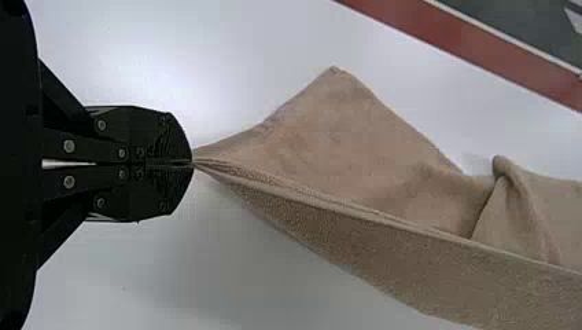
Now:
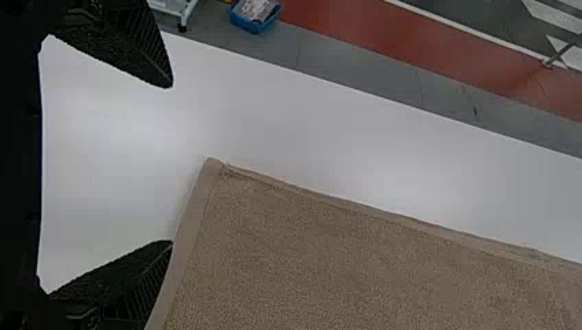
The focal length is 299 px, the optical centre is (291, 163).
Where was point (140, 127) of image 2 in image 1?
out of view
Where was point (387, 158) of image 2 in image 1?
[393, 54]
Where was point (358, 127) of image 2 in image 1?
[374, 30]
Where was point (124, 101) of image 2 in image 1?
out of view
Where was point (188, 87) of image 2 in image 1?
out of view
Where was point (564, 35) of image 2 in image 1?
out of view
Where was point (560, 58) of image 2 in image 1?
out of view
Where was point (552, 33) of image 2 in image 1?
out of view
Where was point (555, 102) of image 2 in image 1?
out of view
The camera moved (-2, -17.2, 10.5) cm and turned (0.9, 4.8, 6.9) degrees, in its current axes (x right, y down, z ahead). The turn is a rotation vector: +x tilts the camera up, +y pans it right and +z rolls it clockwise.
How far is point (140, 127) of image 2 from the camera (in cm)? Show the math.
In image 1: out of view, so can't triangulate
Depth ≈ 30.2 cm
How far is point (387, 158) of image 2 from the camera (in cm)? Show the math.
In image 1: (393, 54)
Lens distortion: small
Without the rotation = (393, 54) rotated by (-0.9, -4.8, -6.9) degrees = (352, 52)
Parallax in y = 52 - 158 = -106 px
Pixels from centre = 52 - 163 = -111 px
Depth = (focal length × move down - pixels from centre × move ahead) / parallax = (299 × (-17.2) - (-111) × 10.5) / (-106) = (-5142.8 - (-1165.5)) / (-106) = -3977.3 / (-106) = 37.5 cm
